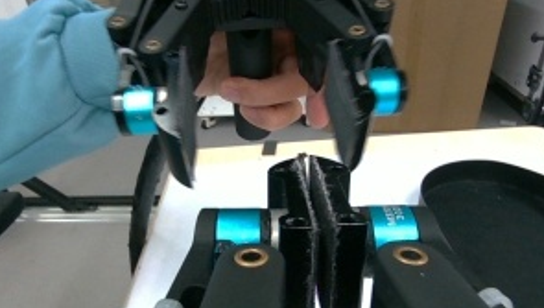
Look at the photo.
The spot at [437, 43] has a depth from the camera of 71 inches.
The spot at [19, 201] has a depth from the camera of 20 inches.
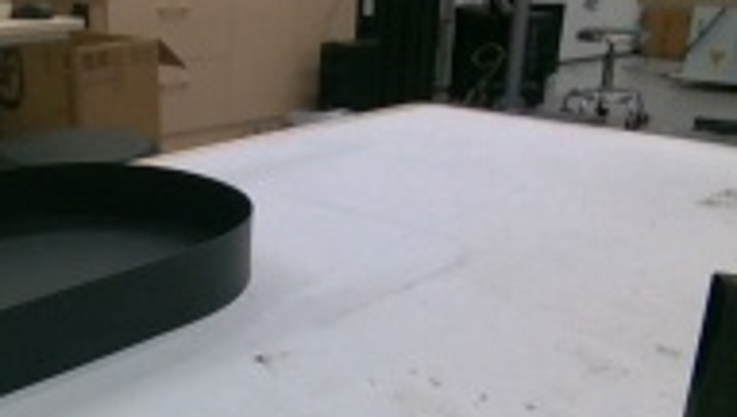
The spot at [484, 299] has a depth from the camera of 14 inches.
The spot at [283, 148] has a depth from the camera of 24 inches.
